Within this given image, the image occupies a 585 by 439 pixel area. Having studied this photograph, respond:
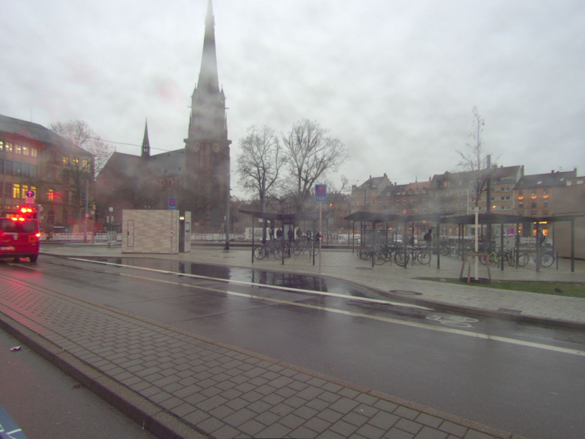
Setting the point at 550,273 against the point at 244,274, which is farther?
the point at 550,273

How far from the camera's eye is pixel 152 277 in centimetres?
2279

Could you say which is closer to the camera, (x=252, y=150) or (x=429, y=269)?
(x=429, y=269)

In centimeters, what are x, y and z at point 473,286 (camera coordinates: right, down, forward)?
(540, 194, 1123)

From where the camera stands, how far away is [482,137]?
42.3ft

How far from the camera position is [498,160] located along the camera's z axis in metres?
12.8

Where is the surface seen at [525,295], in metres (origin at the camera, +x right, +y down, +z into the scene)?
(5.78, 1.83, 9.39)

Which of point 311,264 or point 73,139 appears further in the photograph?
point 73,139

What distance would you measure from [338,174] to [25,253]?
14340mm

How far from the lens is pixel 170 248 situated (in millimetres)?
22852

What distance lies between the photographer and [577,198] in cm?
2374

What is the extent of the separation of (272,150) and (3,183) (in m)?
52.6

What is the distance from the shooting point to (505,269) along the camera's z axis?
1718cm

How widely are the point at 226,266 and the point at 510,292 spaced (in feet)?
34.2

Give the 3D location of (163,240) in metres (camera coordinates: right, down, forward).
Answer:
(-8.22, 1.31, 22.88)

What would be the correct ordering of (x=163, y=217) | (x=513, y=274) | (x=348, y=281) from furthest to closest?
(x=163, y=217) > (x=513, y=274) > (x=348, y=281)

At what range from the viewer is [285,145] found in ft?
222

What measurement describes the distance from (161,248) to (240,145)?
44.5m

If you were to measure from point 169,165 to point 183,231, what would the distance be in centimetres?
631

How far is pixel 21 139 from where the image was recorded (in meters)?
70.3

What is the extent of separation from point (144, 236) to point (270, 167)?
4699 centimetres

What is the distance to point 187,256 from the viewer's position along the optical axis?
75.5 feet

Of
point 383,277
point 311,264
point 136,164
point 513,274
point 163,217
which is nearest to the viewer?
point 383,277
